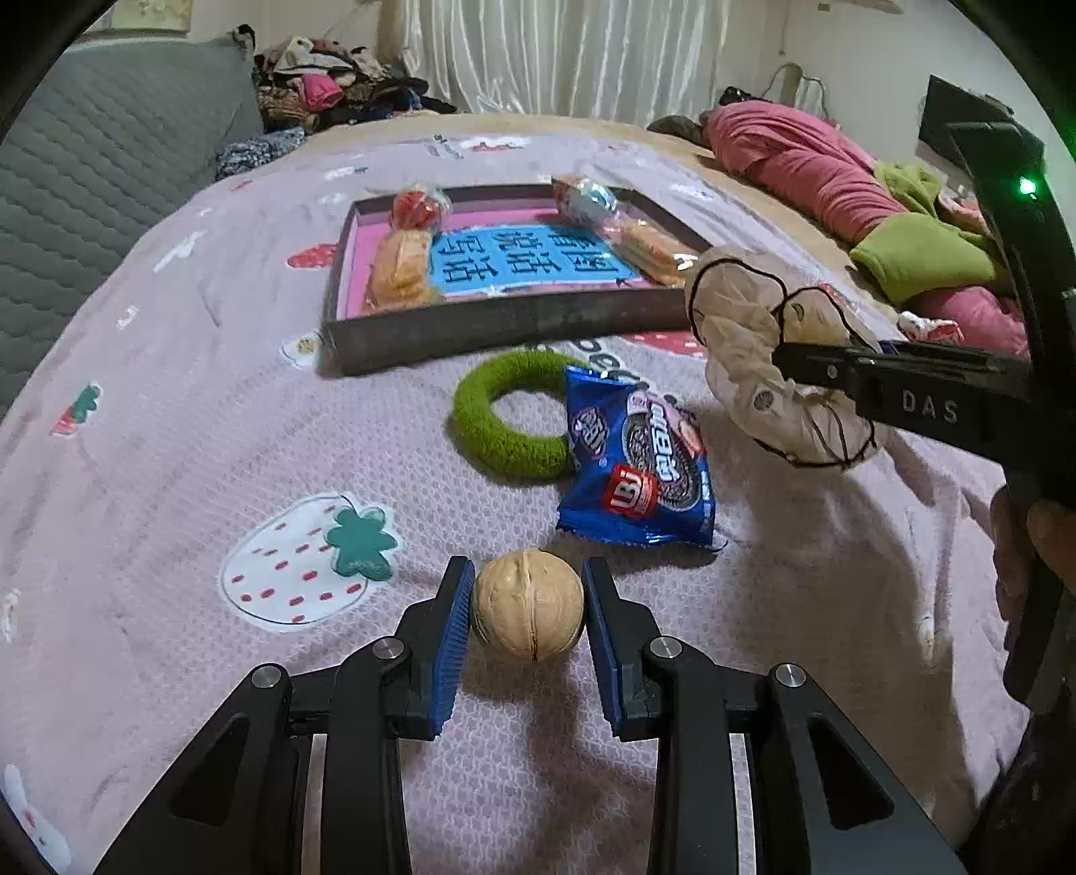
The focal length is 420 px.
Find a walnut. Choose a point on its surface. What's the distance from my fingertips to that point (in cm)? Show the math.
Where the fingertips would meet: pixel (531, 569), depth ≈ 13.1 cm
Walnut: pixel (526, 608), depth ≈ 9.9 cm
Forward = object depth − fingertip depth = 9.9 − 13.1 = -3.2 cm
Right of the fingertips ≈ -0.1 cm
Down from the fingertips ≈ 0.2 cm
Total distance = √(forward² + right² + down²) = √((-3.2)² + (-0.1)² + 0.2²) = 3.2 cm
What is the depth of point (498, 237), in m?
0.33
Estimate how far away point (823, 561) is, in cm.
14.8
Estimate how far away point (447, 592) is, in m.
0.10
